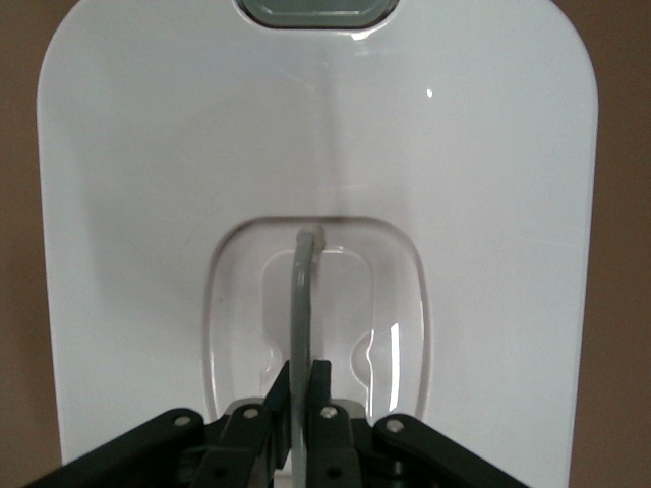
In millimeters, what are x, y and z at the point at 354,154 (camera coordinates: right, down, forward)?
(13, -48, 199)

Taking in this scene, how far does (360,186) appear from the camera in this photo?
20.2cm

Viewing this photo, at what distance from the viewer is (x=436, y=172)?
199mm

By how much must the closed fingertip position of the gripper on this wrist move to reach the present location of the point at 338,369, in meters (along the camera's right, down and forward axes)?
(0.015, 0.002, 0.045)

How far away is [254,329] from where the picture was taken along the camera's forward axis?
0.679 feet

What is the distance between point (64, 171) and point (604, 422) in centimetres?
48.5

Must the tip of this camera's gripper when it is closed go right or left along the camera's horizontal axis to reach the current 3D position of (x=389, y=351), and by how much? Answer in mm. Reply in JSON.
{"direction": "right", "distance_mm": 42}

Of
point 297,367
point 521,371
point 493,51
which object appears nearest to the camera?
point 297,367

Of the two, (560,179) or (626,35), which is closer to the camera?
(560,179)

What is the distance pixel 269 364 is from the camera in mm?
208

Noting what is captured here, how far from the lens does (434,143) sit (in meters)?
0.197

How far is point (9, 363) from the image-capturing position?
15.65 inches

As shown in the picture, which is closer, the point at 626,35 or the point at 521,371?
the point at 521,371

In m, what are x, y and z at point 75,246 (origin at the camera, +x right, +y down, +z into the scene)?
(-0.131, -0.001, 0.202)

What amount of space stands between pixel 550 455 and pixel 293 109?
0.754ft

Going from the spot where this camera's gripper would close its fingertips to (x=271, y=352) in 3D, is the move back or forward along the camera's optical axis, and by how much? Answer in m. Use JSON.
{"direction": "forward", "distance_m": 0.042}

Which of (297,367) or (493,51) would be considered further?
(493,51)

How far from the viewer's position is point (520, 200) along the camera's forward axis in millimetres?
197

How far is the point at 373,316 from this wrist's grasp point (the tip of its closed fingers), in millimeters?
60

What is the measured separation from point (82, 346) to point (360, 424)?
0.164m

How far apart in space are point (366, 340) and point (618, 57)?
13.40 inches

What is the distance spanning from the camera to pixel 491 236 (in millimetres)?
200

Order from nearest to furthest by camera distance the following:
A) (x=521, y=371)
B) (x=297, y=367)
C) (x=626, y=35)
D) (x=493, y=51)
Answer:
(x=297, y=367) < (x=493, y=51) < (x=521, y=371) < (x=626, y=35)

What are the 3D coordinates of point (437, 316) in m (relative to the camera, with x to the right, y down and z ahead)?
(0.057, 0.036, 0.206)

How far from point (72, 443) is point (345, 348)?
15.4cm

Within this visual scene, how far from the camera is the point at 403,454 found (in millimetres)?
101

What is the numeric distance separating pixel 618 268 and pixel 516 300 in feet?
0.760
